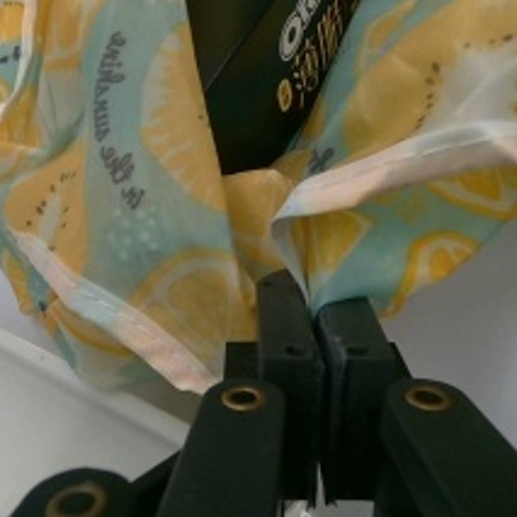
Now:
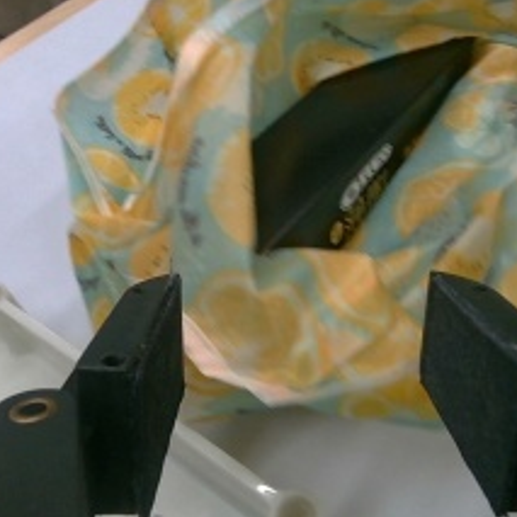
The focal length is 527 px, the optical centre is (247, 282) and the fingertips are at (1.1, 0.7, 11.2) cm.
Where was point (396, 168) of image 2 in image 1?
[352, 2]
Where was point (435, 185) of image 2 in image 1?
[397, 15]
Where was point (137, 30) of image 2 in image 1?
out of view
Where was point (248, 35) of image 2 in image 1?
out of view
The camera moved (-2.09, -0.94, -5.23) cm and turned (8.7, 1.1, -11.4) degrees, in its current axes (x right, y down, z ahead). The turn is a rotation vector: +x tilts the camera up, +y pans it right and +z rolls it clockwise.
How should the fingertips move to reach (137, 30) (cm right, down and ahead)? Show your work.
In image 1: out of view, so can't triangulate
Depth ≈ 24.7 cm
Right of the camera = (x - centre x) × depth / focal length = (137 - 247) × 24.7 / 527 = -5.2 cm
Down from the camera = (y - centre y) × depth / focal length = (30 - 282) × 24.7 / 527 = -11.8 cm
Offset = (right, down, depth) - fingertips = (-5.2, -11.8, 24.7) - (1.1, 0.7, 11.2) = (-6.3, -12.5, 13.5) cm
Between the fingers? no
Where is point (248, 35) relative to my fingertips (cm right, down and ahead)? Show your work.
In image 1: out of view, so can't triangulate
Depth ≈ 22.2 cm
Right of the camera = (x - centre x) × depth / focal length = (248 - 247) × 22.2 / 527 = 0.0 cm
Down from the camera = (y - centre y) × depth / focal length = (35 - 282) × 22.2 / 527 = -10.4 cm
Offset = (right, down, depth) - fingertips = (0.0, -10.4, 22.2) - (1.1, 0.7, 11.2) = (-1.1, -11.1, 11.0) cm
Between the fingers? no
